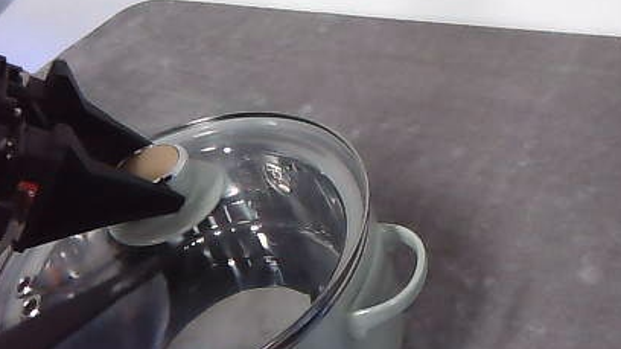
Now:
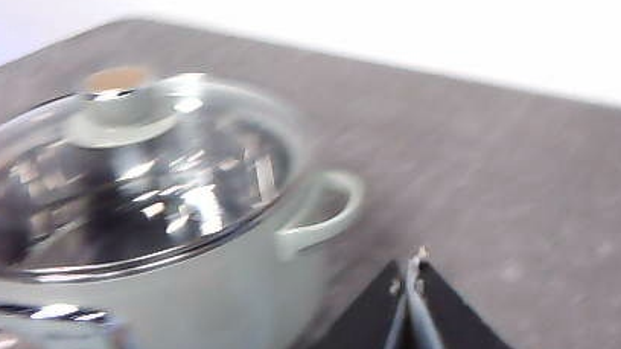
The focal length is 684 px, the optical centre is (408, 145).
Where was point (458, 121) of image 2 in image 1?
[506, 85]
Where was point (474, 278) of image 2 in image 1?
[552, 284]
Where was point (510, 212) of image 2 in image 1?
[579, 196]
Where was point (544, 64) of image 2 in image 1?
[590, 3]
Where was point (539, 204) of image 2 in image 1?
[609, 182]
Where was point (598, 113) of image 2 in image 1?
out of view
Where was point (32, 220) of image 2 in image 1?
hidden
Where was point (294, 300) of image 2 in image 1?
out of view
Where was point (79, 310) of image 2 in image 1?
out of view
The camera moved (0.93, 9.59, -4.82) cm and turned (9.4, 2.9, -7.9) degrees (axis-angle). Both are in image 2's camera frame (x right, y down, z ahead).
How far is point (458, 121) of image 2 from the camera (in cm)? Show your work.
Same point in image 1: (506, 85)
Lens distortion: small
Without the rotation = (506, 85) rotated by (-9.4, -2.9, 7.9) degrees = (471, 209)
Shift in y = 209 - 121 = 88 px
Pixels from centre = 209 - 145 = 64 px
Depth = (focal length × move down - pixels from centre × move ahead) / shift = (684 × 9.59 - 64 × (-4.82)) / 88 = (6559.56 - (-308.48)) / 88 = 6868.04 / 88 = 78.0 cm
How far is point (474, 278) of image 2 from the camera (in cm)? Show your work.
Same point in image 1: (552, 284)
Lens distortion: small
Without the rotation = (552, 284) rotated by (-9.4, -2.9, 7.9) degrees = (493, 421)
Shift in y = 421 - 278 = 143 px
Pixels from centre = 421 - 145 = 276 px
Depth = (focal length × move down - pixels from centre × move ahead) / shift = (684 × 9.59 - 276 × (-4.82)) / 143 = (6559.56 - (-1330.32)) / 143 = 7889.88 / 143 = 55.2 cm
